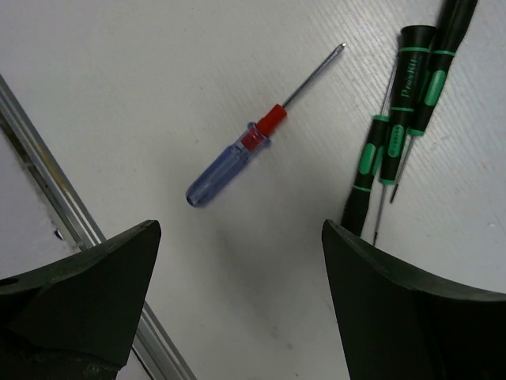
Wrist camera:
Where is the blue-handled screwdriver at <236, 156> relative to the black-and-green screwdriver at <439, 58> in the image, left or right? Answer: left
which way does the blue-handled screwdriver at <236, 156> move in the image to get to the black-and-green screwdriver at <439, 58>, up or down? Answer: up
